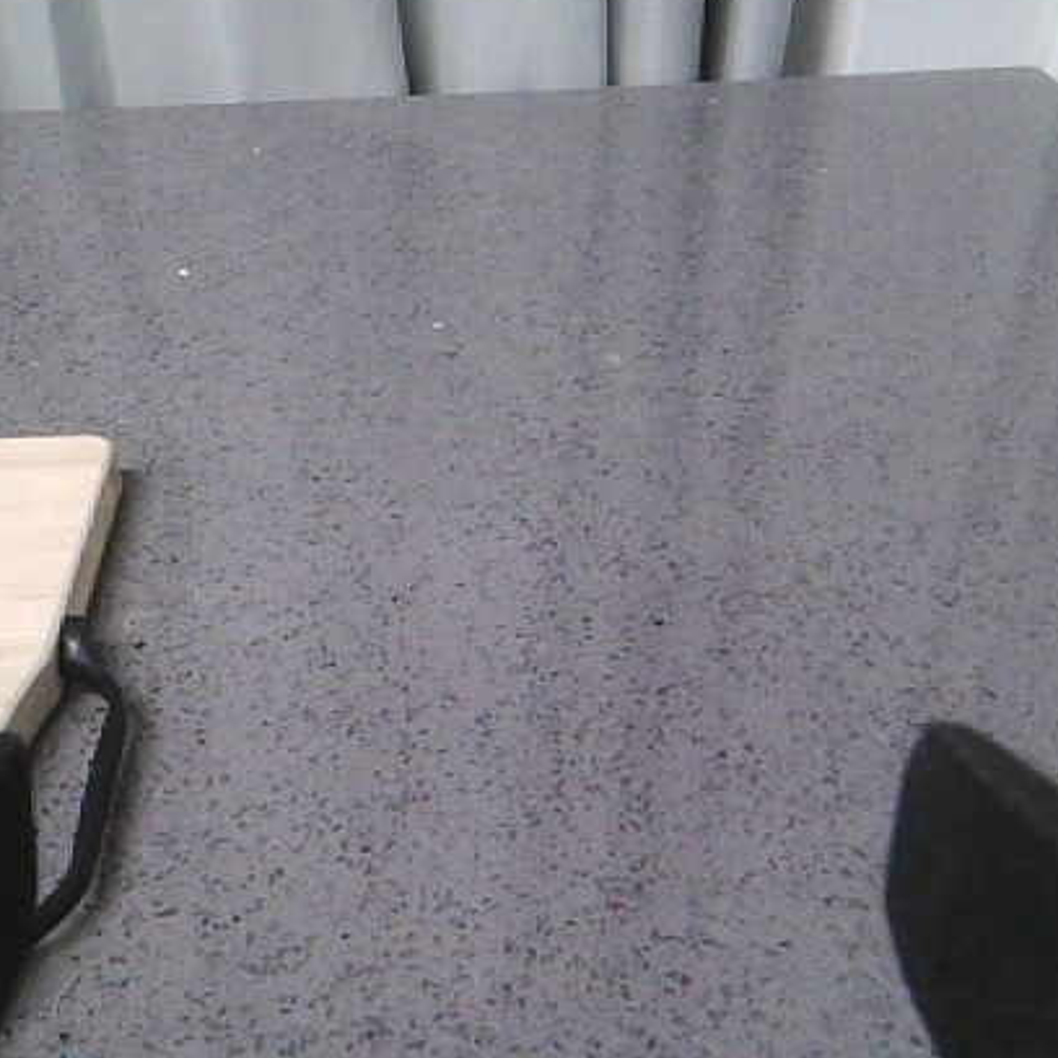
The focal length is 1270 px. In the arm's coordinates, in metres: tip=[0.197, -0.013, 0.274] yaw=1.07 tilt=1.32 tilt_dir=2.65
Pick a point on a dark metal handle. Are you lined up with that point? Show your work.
Dark metal handle: at (79, 662)
Going straight down, the gripper lands: below the picture
Error right in the picture: about -0.115 m
Error up in the picture: about 0.175 m
Picture right, in the arm's axes = (cos(yaw), sin(yaw)) = (cos(1.07), sin(1.07)) = (0.480, 0.877)
Picture up, in the arm's axes = (-sin(yaw), cos(yaw)) = (-0.877, 0.480)
Move = error right * picture right + error up * picture up = -0.115 * (0.480, 0.877) + 0.175 * (-0.877, 0.480) = (-0.209, -0.017) m
Goal = tip + move = (0.197, -0.013) + (-0.209, -0.017) = (-0.012, -0.030) m
Distance to move = sqrt((-0.209)^2 + (-0.017)^2) = 0.210 m
Lined up (within 0.02 m)? 0.210 >= 0.02, so no
